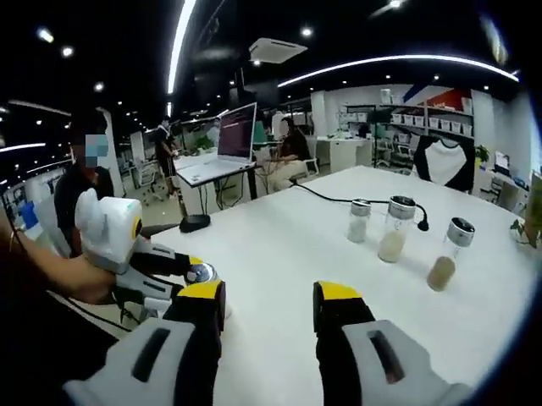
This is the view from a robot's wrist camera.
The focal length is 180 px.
quick check: the surface at column 159, row 68 or the surface at column 127, row 139 closer to cam?
Answer:
Going with the surface at column 159, row 68.
What's the depth of the surface at column 267, row 90 in this frame? Report lengths in meters.
Answer:
It's 1.71 m away.
Which is nearer to the camera, would you say: the surface at column 218, row 256 or the surface at column 157, row 294?
Answer:
Pretty sure it's the surface at column 157, row 294.
camera to the surface at column 206, row 244 distance pls
Report lengths in meters.
Answer:
Somewhere near 0.42 m.
How far is the surface at column 395, row 140 from where the picture was taken? Report lengths in meters.
Answer:
Around 3.72 m.
Now find how far the surface at column 218, row 256 is from the surface at column 206, row 244. Report lengths in meters.
Answer:
Close to 0.06 m.
What's the distance between the surface at column 157, row 294 and the surface at column 395, row 140? Report lengths in meters.
Answer:
It comes to 5.35 m.
Tell me how far it is between the surface at column 127, row 139 and the surface at column 267, row 90. Report lengths in meters.
Answer:
Roughly 5.14 m.
